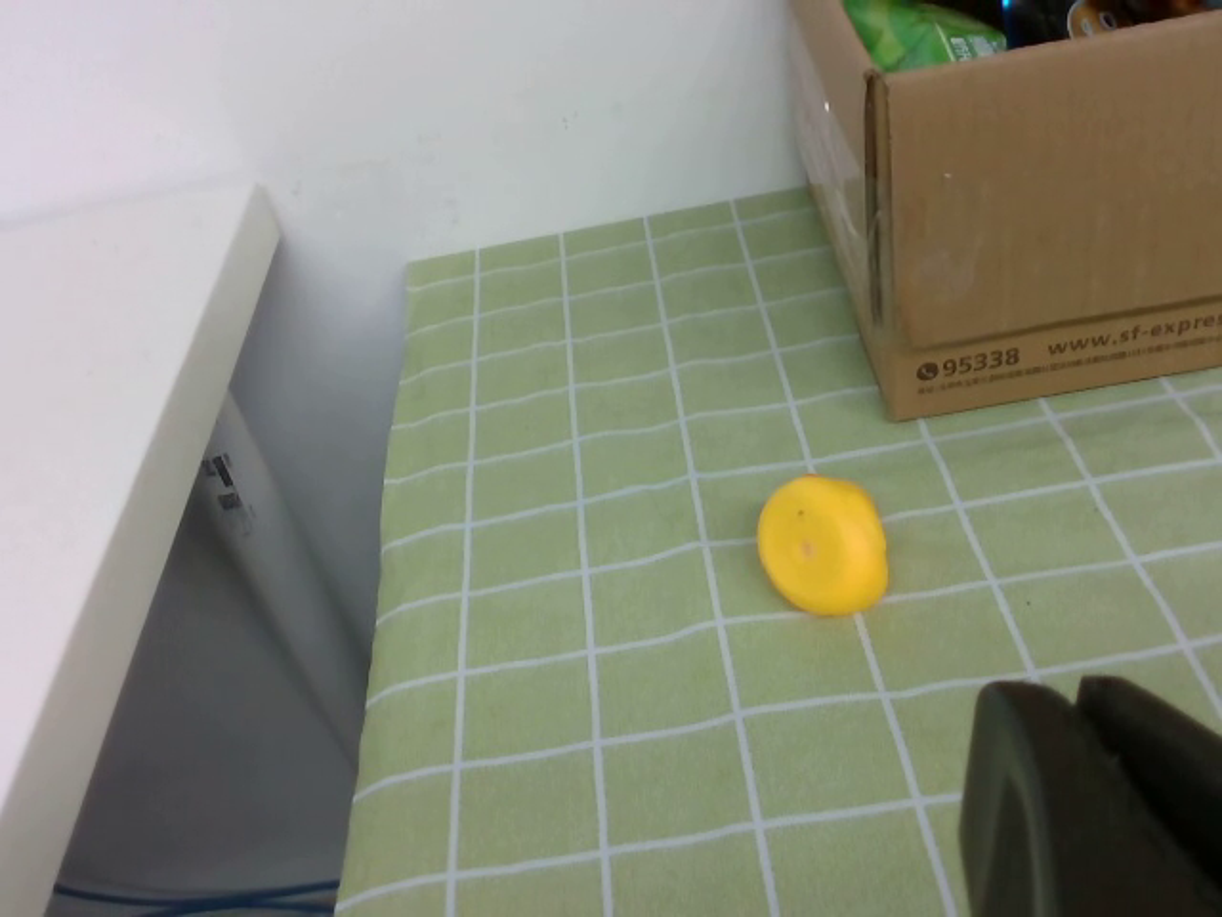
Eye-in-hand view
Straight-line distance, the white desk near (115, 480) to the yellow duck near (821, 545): 0.284 m.
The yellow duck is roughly 0.048 m across.
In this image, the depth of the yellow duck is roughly 0.409 m.
